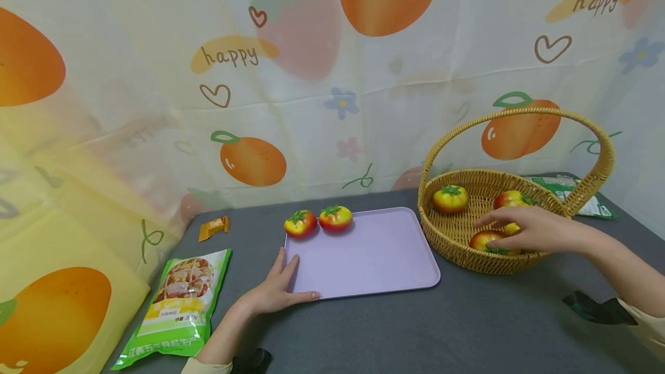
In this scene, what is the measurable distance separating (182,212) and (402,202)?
602mm

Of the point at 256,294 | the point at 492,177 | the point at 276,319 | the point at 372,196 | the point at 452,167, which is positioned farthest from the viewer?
the point at 372,196

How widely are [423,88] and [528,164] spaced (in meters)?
0.360

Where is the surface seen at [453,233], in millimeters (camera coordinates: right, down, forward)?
(241, 110, 529)

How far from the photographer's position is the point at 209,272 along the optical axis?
50.7cm

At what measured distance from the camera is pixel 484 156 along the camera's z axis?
0.609 metres

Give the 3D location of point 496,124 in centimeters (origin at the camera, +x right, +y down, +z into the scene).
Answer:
(34.4, -15.3, 54.7)

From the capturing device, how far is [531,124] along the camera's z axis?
1.790 ft

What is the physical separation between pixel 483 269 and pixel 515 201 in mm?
172

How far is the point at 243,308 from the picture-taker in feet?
1.223

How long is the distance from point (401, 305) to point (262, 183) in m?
0.443

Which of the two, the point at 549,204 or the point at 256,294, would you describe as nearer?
the point at 256,294

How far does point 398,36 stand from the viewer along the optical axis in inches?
16.84

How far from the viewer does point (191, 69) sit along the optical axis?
44.5 cm

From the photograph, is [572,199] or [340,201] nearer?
[572,199]

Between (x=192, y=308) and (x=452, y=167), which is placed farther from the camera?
(x=452, y=167)

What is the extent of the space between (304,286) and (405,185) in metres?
0.375

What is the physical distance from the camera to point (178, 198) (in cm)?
65.0

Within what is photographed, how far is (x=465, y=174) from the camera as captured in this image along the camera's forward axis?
57.7 centimetres

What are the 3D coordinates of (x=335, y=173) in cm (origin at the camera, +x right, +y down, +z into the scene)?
(-0.9, -3.8, 62.5)

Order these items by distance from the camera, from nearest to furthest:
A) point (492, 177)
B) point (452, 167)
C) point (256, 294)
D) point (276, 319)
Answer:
point (256, 294) < point (276, 319) < point (492, 177) < point (452, 167)

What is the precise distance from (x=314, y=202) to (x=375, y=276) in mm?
317

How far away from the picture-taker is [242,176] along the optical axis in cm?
63.4
